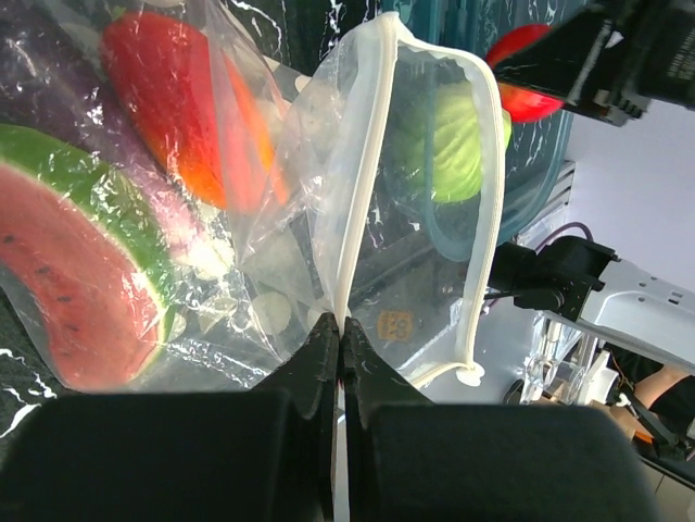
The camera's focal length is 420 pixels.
### Judging by depth only, is the spot at pixel (16, 84) nearer to the viewer than the spot at pixel (534, 56)? Return a boolean.
True

### Do you think the spot at pixel (540, 407) or the spot at pixel (500, 338) is closer to the camera?
spot at pixel (540, 407)

### Find the distance between the spot at pixel (590, 122) and the camera. Give it in centimeters. Round it.
68

### Tell me if the spot at pixel (71, 63) is farther away than the spot at pixel (596, 190). Return a boolean.
False

### What's the distance between the spot at pixel (16, 84) and the spot at pixel (590, 122) in centimeters? Round it.
75

